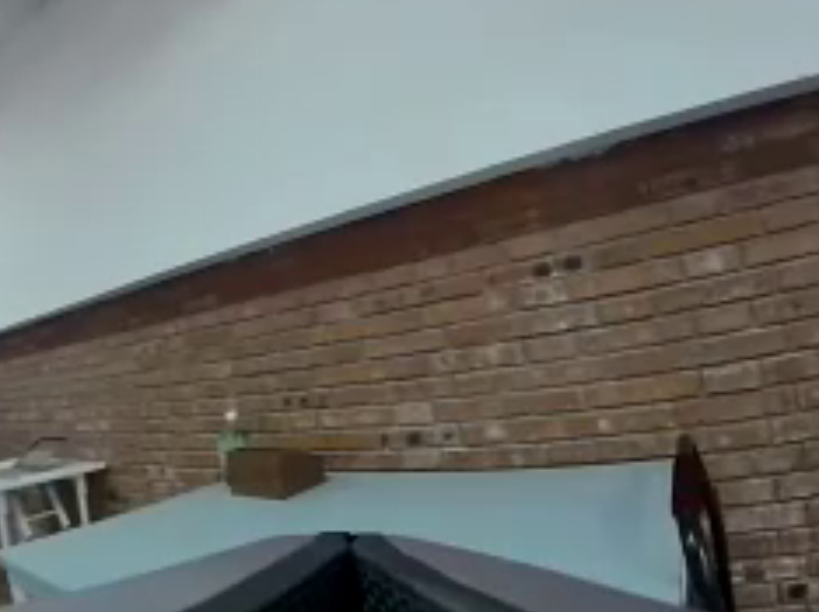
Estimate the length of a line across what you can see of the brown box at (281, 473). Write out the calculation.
Physical size ≈ 25.0 cm
Endpoints: (225, 473), (323, 473)
Size in the image = 323 - 225 = 98 px
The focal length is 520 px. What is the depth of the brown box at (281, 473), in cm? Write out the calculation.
Depth = focal length · physical size / size in the image = 520 · 25.0 / 98 = 132.7 cm
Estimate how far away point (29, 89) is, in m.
2.405
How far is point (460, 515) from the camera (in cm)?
90.6
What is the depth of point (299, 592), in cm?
8.1
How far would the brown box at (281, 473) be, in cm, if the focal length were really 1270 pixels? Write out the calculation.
Depth = focal length · physical size / size in the image = 1270 · 25.0 / 98 = 324.0 cm
